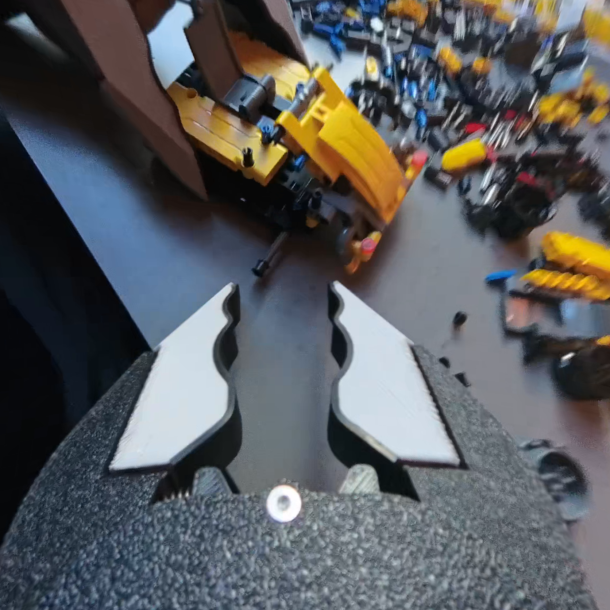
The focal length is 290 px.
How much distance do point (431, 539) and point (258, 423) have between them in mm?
107

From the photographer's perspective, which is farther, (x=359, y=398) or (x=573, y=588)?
(x=359, y=398)

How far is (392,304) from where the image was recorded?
0.178 metres

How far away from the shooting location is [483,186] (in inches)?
8.47

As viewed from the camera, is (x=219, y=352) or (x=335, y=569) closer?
(x=335, y=569)

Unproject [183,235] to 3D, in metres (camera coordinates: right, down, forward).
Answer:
(-0.071, -0.040, 0.167)

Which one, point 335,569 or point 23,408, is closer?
point 335,569

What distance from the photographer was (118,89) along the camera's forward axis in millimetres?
127

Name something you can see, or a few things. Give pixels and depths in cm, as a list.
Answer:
- model (334, 143): 14.3 cm
- axle (270, 255): 16.4 cm

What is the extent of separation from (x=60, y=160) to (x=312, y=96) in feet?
0.492

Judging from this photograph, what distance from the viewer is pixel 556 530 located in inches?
2.11

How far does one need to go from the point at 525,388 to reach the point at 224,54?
0.243 m

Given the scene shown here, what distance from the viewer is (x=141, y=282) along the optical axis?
6.06 inches

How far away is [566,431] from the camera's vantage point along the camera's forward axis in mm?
173

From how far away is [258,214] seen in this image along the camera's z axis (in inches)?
6.89

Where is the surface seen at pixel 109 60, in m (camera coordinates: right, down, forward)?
(-0.083, -0.103, 0.123)

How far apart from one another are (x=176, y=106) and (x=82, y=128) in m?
0.073

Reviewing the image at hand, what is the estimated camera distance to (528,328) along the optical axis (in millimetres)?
183
